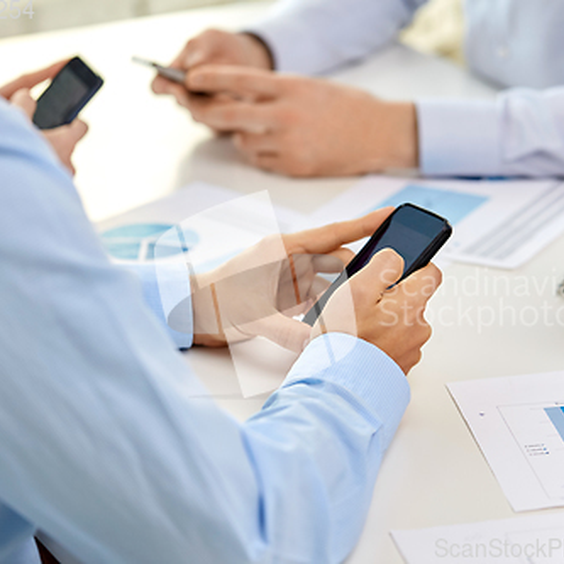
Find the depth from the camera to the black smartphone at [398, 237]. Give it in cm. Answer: 86.7
